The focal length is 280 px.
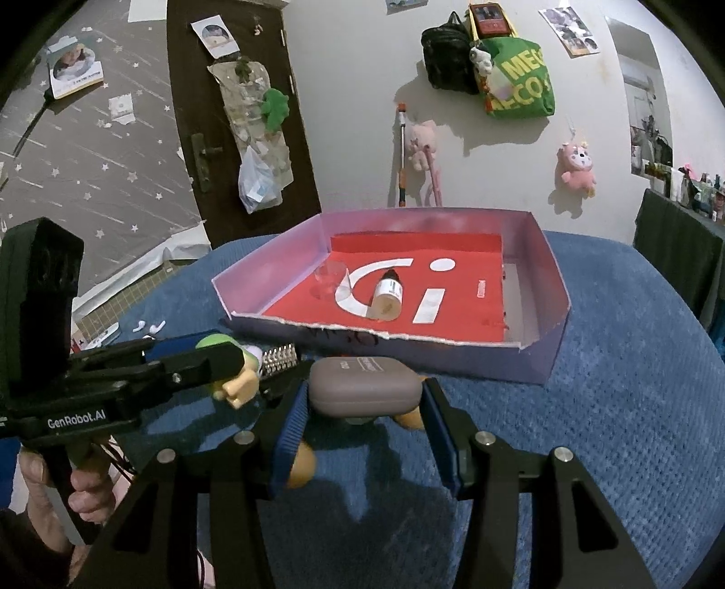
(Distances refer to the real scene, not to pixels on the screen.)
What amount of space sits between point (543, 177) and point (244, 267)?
1.335 metres

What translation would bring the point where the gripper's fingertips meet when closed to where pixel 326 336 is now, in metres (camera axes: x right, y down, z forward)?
(-0.030, -0.019, 0.088)

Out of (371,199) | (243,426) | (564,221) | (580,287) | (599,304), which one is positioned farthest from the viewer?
(371,199)

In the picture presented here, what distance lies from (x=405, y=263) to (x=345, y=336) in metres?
0.195

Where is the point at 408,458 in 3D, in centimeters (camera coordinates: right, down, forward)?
(2.7, 8.6, 14.9)

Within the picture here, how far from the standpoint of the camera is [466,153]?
109.7cm

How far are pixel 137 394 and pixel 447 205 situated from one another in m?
1.452

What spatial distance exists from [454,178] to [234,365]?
54.11 inches

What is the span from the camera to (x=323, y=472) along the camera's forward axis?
149 millimetres

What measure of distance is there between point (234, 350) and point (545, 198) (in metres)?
1.421

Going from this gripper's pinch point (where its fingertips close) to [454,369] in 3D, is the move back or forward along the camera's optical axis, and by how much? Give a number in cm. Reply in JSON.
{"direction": "forward", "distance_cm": 6.1}

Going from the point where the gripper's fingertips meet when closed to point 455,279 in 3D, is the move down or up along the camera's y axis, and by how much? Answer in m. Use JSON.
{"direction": "up", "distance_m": 0.076}

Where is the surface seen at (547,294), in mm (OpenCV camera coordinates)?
(151, -16, 191)

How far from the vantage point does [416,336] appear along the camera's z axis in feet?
0.591

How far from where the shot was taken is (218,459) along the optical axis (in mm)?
61

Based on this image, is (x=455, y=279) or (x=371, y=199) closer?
(x=455, y=279)

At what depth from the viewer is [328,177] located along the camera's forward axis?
149.2 cm

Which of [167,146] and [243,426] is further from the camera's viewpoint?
[167,146]

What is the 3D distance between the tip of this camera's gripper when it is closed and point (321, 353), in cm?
11.8

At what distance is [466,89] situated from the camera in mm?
833

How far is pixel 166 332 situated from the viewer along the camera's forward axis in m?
0.333

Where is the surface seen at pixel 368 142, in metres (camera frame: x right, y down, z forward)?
(0.028, -0.907, 1.266)

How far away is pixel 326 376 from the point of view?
0.360ft

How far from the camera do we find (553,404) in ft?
0.496

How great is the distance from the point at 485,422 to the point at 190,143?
1223mm

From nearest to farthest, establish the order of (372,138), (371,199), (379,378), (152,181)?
(379,378) < (152,181) < (372,138) < (371,199)
